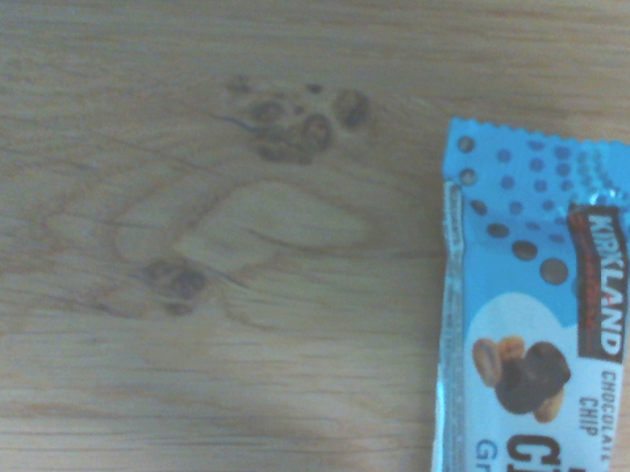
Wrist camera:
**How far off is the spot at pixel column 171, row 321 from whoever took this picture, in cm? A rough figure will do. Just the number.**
15

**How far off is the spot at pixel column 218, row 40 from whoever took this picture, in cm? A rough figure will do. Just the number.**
16

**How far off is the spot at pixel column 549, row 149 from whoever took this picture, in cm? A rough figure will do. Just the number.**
15

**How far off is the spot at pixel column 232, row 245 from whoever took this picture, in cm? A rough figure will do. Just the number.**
16

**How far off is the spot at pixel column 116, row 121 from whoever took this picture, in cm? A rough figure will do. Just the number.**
16

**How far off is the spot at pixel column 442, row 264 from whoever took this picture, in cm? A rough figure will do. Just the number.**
16

